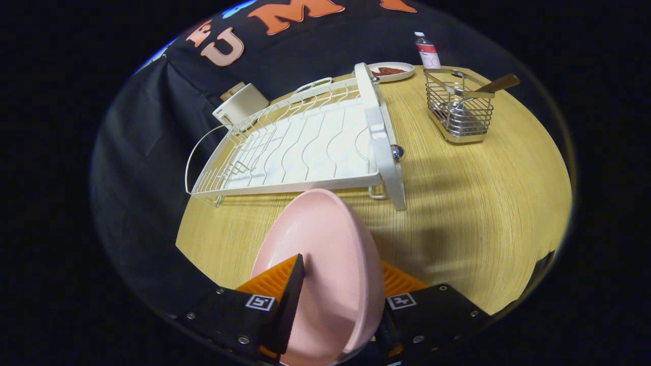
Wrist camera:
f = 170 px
Seen from the camera, the point at (249, 171) lies at a depth of 33.0cm.
Looking at the wooden table at pixel (457, 203) and the white box at pixel (241, 104), the one further back is the white box.
Relative to the point at (440, 205), the white dish rack at pixel (305, 147) is further back by 13.2cm.
Between the point at (415, 275) and the point at (261, 265), the greater distance from the camera belongs to the point at (261, 265).
